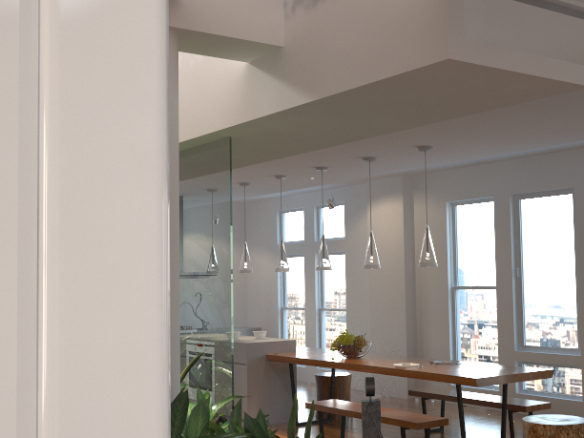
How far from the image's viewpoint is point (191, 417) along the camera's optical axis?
3.94m

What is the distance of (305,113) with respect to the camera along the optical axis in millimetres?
4197

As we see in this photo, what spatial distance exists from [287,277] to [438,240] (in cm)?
342

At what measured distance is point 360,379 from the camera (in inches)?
436

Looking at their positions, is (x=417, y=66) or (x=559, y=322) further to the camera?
(x=559, y=322)

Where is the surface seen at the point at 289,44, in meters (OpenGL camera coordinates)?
(-0.01, 0.84, -4.09)

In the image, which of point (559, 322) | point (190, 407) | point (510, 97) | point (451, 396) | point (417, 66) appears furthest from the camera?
point (559, 322)

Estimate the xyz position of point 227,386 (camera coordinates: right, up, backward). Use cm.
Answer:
(-36, -95, -478)

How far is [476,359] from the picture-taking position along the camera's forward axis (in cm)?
949

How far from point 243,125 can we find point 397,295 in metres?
6.18

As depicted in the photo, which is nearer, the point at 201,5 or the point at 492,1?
the point at 492,1

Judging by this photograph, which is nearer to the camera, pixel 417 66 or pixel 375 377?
pixel 417 66

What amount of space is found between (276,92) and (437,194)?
6.08 m

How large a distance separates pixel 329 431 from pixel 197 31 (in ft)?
16.9

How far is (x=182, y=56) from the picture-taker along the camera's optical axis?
5038mm

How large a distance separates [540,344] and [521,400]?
1.72 meters

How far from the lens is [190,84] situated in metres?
4.95

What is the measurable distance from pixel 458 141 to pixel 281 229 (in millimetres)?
6372

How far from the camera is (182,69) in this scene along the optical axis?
5.03 meters

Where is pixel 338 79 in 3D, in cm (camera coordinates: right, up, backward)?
(21, 62, -376)

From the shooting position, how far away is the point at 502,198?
9.14m

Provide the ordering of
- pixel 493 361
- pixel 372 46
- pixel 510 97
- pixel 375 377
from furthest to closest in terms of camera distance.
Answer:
1. pixel 375 377
2. pixel 493 361
3. pixel 510 97
4. pixel 372 46

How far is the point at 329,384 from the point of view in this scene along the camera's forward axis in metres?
8.76
